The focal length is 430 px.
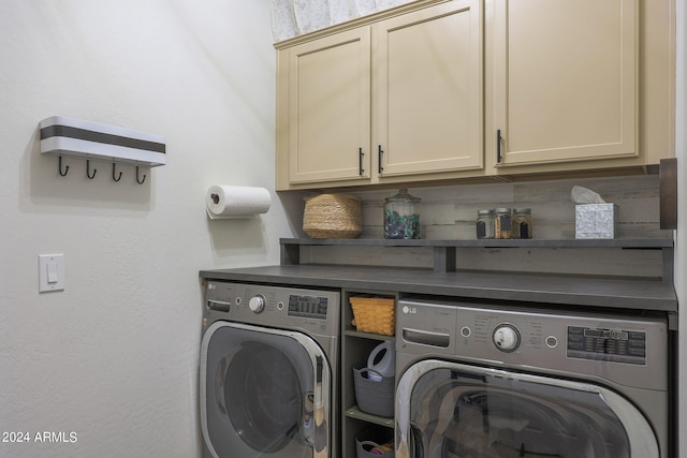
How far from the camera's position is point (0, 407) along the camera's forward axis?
1.34 m

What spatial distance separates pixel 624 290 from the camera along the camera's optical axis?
129 centimetres

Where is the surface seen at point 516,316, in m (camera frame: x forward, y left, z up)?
(1.25, -0.50, -0.25)

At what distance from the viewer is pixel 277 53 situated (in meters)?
2.40

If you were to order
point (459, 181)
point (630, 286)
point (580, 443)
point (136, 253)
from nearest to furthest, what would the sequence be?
1. point (580, 443)
2. point (630, 286)
3. point (136, 253)
4. point (459, 181)

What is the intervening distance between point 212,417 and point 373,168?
1.34 m

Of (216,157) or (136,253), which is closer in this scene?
(136,253)

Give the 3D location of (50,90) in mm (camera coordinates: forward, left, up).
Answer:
(1484, 1001, 474)

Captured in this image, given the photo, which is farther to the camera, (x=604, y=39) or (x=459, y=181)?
(x=459, y=181)

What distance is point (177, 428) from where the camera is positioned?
1.87 m

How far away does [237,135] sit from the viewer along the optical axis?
7.17ft

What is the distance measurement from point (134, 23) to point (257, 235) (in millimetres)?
1089

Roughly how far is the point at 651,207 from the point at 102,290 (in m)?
2.17

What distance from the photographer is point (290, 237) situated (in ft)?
8.15

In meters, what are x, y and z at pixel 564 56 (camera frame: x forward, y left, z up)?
(1.63, -0.83, 0.65)

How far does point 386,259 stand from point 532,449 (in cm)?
127

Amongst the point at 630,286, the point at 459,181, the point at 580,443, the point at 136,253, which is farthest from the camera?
the point at 459,181

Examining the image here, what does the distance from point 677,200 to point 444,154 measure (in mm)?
936

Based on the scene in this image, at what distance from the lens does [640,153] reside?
151 centimetres

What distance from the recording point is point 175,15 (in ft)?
6.27

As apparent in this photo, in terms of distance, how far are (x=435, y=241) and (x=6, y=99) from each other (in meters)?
1.67

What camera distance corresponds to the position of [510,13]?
1723mm
